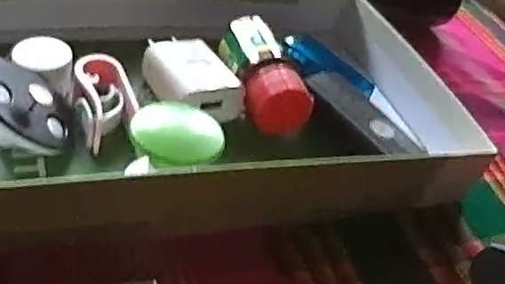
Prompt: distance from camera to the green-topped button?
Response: ~18.6cm.

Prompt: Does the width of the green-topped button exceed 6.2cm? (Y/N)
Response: N.

